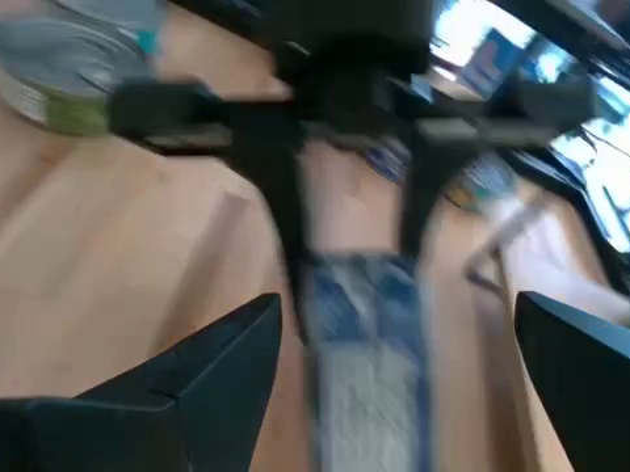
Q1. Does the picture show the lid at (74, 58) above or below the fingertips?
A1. Above.

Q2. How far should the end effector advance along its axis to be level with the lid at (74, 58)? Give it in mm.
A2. About 183 mm.

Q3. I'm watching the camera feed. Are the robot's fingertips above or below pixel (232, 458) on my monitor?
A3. Above.

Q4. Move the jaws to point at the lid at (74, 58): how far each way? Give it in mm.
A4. Left 188 mm; up 68 mm.

